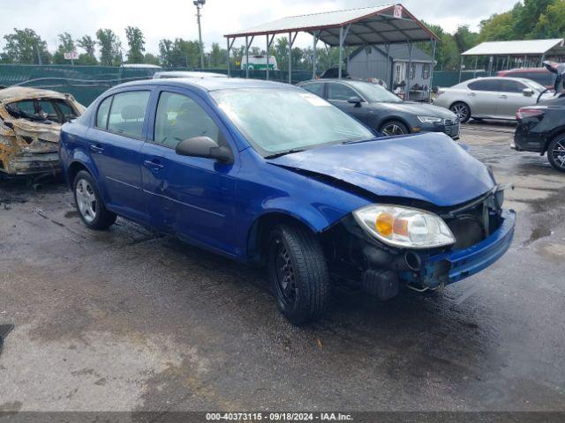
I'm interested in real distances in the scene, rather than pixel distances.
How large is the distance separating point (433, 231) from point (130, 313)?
231cm

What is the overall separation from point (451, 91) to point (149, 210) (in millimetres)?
13950

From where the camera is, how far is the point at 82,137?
5.05 m

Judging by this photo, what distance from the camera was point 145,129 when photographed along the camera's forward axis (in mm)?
4230

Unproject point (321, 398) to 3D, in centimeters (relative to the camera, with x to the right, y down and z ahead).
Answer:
(22, 105, 257)

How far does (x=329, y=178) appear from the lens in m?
2.98

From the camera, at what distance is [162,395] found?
8.59 feet

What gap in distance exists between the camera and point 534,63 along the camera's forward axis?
34.8 m

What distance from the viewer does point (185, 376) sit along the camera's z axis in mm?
2771

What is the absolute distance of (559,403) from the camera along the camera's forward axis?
2.50 meters

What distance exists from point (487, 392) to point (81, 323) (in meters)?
2.76

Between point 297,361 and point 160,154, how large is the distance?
84.2 inches

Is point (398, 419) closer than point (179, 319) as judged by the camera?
Yes

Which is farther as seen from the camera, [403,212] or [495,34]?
[495,34]

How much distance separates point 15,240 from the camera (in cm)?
517

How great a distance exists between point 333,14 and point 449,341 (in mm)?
17487

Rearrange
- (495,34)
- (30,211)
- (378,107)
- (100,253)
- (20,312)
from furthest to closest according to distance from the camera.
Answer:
(495,34)
(378,107)
(30,211)
(100,253)
(20,312)

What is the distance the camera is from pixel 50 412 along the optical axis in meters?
2.49

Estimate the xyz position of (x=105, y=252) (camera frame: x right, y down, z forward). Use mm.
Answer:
(-1826, 423, 4734)

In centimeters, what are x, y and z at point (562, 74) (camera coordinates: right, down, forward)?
(612, -300, 1002)

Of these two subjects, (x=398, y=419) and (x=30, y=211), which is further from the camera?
(x=30, y=211)

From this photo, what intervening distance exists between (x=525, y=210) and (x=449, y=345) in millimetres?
3694

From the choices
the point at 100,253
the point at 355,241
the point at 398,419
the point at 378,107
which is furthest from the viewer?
the point at 378,107
